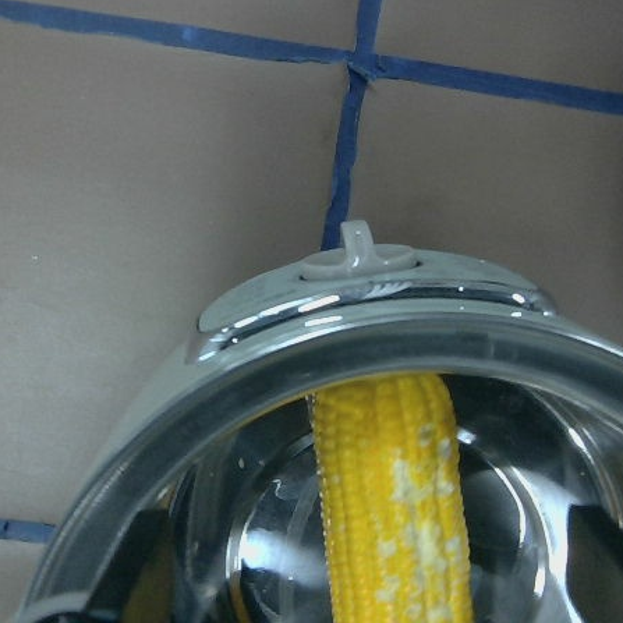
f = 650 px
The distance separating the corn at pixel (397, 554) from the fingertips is 7 cm.
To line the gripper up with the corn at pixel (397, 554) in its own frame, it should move 2 cm right and 4 cm down.
